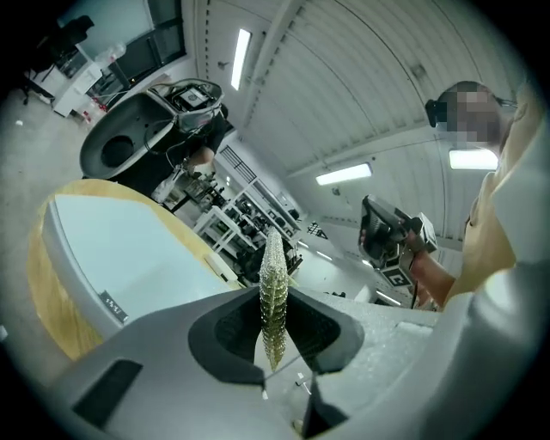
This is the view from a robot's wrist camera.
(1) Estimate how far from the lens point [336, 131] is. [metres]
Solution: 1.920 metres
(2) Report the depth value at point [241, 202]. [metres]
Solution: 3.265 metres
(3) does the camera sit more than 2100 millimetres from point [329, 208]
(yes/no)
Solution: Yes
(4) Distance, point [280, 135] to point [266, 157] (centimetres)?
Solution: 147.6 centimetres
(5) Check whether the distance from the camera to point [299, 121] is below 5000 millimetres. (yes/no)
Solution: Yes
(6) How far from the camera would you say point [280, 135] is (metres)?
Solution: 2.980 metres
